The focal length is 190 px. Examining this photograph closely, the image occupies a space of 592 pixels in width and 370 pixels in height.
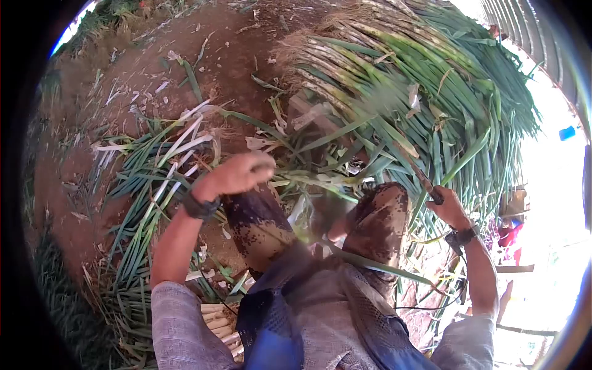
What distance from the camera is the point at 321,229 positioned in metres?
0.86

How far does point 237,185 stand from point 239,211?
6.5cm

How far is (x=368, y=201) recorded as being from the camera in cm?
48.4

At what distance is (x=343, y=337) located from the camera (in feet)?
0.68

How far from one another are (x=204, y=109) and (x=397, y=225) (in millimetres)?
996

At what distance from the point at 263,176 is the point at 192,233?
0.18 metres

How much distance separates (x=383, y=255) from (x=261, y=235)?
304mm

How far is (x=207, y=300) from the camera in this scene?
65.7 cm

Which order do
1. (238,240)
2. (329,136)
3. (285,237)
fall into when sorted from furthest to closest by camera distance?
(329,136)
(285,237)
(238,240)

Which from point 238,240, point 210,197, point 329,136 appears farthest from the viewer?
point 329,136

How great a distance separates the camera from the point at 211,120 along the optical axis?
0.83 m

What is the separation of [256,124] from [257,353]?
0.92m

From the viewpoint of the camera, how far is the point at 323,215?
888 millimetres

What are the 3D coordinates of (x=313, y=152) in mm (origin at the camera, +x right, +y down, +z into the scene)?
(23, -180, 954)

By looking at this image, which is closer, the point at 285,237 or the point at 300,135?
the point at 285,237

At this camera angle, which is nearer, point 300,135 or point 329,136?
point 329,136

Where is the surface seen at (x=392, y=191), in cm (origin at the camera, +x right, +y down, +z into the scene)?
(20.7, 0.8, 44.4)

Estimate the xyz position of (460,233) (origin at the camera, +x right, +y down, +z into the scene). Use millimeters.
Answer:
(358, 106, 332)

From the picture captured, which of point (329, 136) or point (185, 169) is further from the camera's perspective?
point (185, 169)

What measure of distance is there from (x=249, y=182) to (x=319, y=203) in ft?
1.90

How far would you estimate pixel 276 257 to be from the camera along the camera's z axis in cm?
40.5

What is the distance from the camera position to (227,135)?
0.85m

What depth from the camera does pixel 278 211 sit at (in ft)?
1.34
